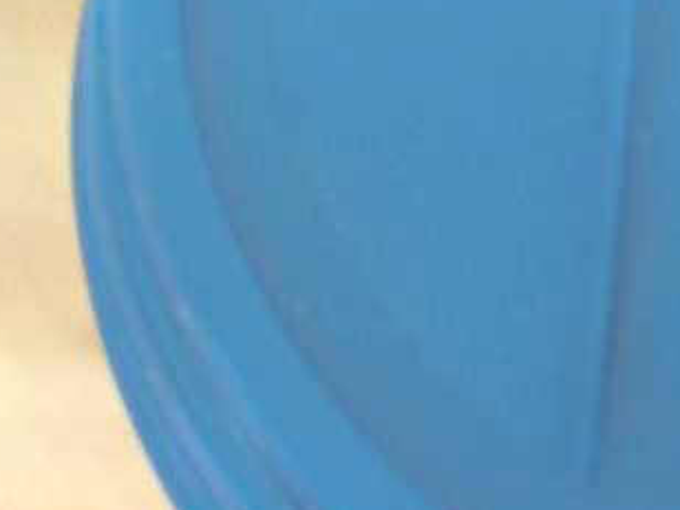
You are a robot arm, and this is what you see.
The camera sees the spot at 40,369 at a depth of 14.8 inches.
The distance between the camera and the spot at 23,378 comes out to 14.7 inches.
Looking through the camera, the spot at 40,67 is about 16.4 inches away.
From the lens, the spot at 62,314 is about 15.0 inches away.
